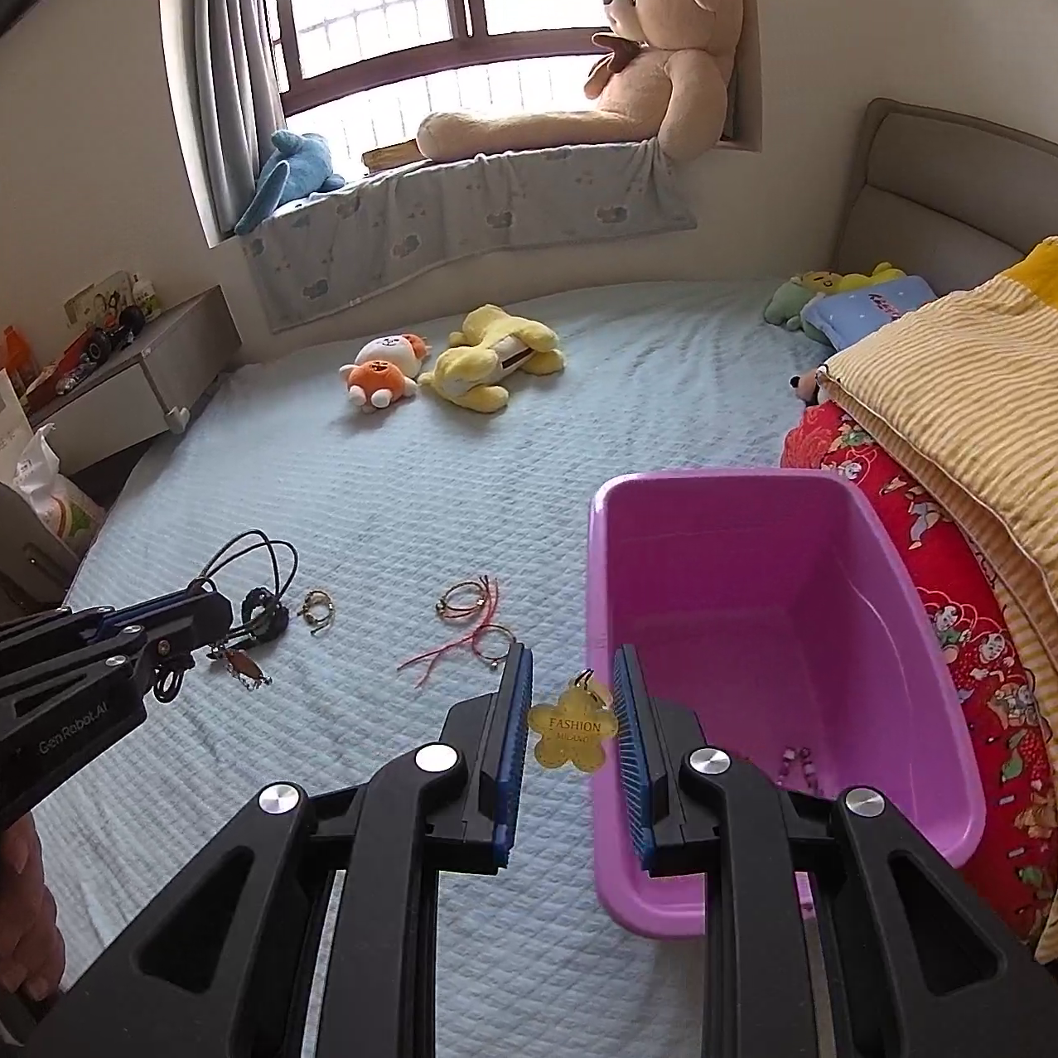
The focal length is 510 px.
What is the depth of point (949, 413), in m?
0.32
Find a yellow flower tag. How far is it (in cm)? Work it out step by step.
Location: (572, 730)
Opposite edges: (536, 759), (612, 704)
Size in pixels = sqrt((612 - 536)^2 + (759 - 704)^2) = 94 px
Physical size: about 2.2 cm
Distance = focal length * physical size / size in pixels = 510 * 2.2 / 94 = 11.9 cm
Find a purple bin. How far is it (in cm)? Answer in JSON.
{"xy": [774, 611], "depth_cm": 54.1}
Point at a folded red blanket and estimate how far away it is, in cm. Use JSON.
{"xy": [982, 643], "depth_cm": 27.6}
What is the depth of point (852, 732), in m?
0.40
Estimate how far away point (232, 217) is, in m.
0.95
